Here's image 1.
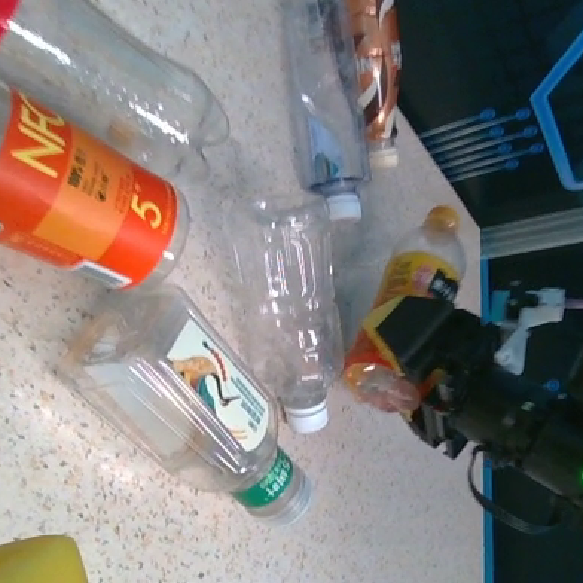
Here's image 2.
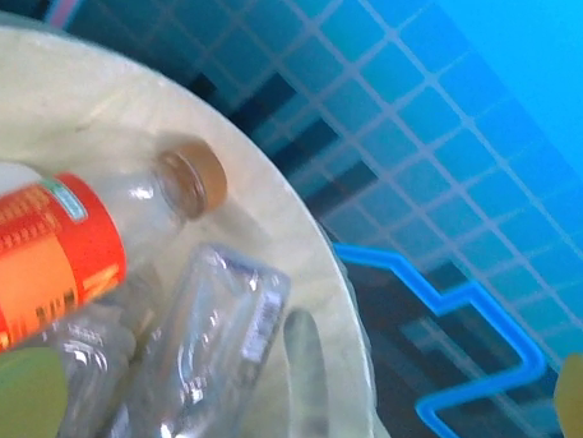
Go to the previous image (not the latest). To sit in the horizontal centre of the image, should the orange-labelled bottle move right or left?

left

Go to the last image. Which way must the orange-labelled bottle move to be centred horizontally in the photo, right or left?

right

